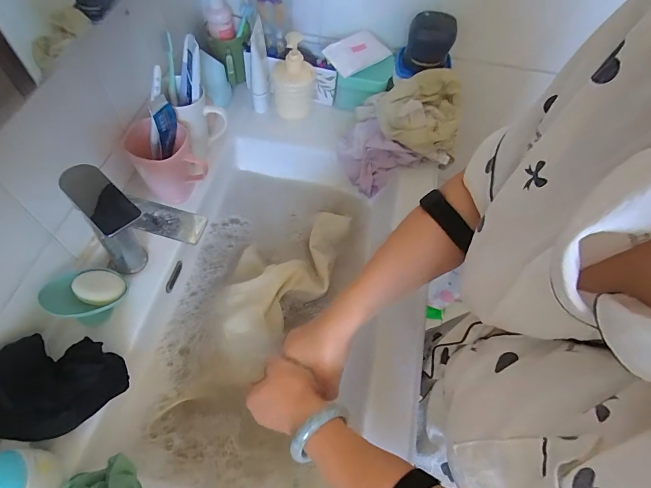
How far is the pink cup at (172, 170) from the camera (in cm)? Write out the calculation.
Opposite edges: (137, 120), (185, 201)
True span ~ 14.9 cm
Span in the image = sqrt((185 - 137)**2 + (201 - 120)**2) = 94 px
Focal length ~ 360 px
Distance from the camera = focal length * true span / span in the image = 360 * 14.9 / 94 = 57.1 cm
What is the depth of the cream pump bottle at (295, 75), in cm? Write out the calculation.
Opposite edges: (288, 32), (298, 119)
True span ~ 15.7 cm
Span in the image = sqrt((298 - 288)**2 + (119 - 32)**2) = 88 px
Distance from the camera = focal length * true span / span in the image = 360 * 15.7 / 88 = 64.2 cm
